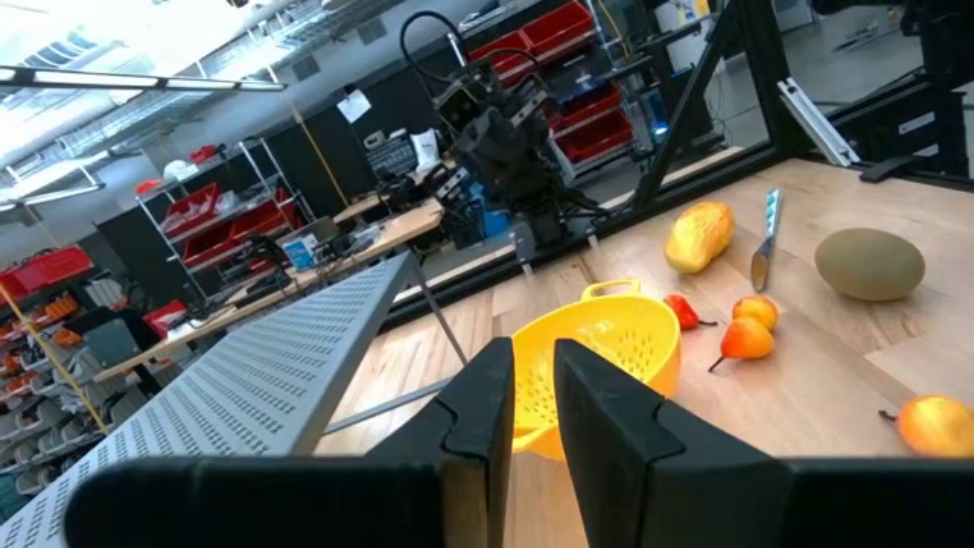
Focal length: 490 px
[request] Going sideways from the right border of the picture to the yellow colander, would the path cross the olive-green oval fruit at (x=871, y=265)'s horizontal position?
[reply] Yes.
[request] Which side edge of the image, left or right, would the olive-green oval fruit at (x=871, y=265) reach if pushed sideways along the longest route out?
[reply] Left.
